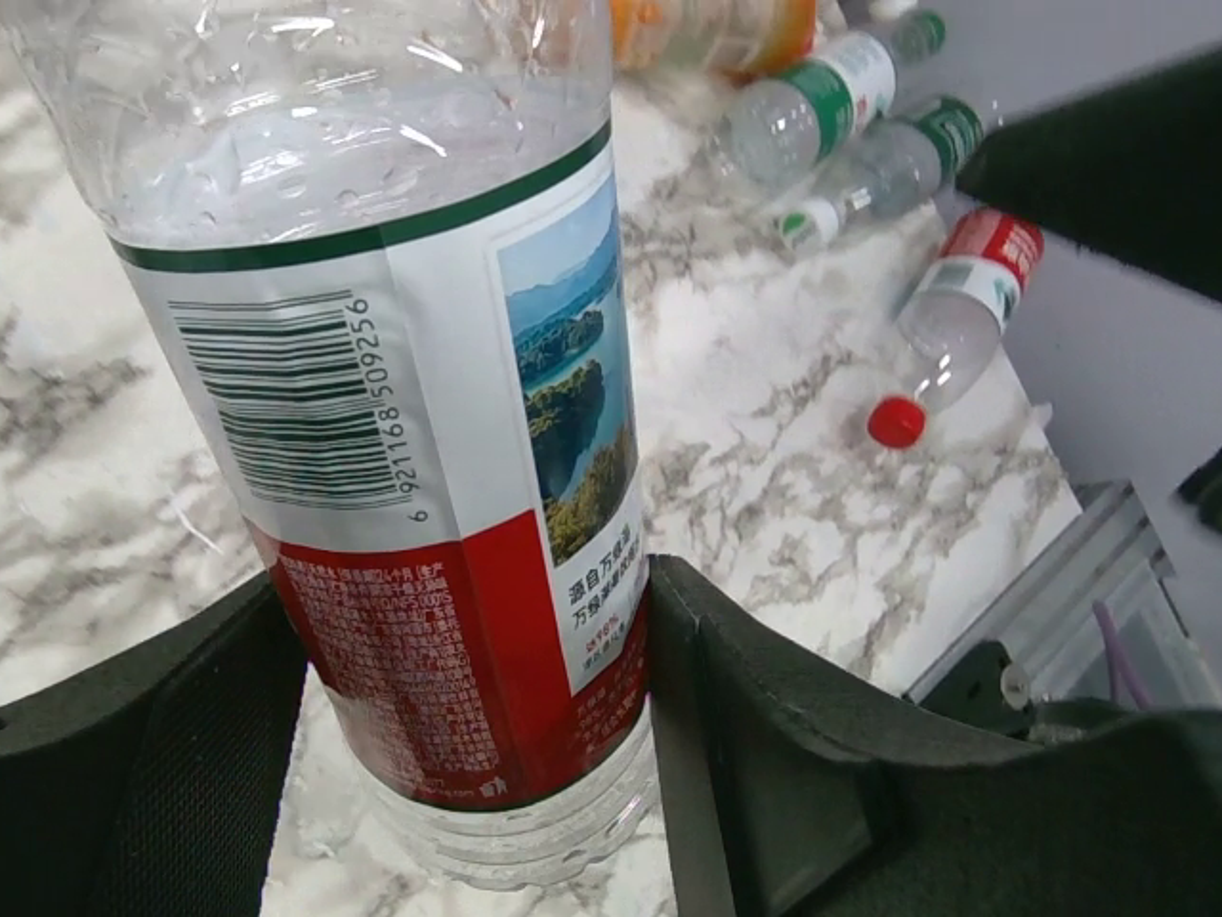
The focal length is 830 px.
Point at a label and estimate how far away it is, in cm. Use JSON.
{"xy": [400, 352], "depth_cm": 8.1}
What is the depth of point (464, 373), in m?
0.084
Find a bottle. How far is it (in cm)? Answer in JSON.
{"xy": [957, 310], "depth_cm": 54.5}
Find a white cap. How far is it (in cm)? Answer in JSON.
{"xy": [810, 224], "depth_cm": 50.1}
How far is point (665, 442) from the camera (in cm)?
48.3
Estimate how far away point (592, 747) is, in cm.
12.1
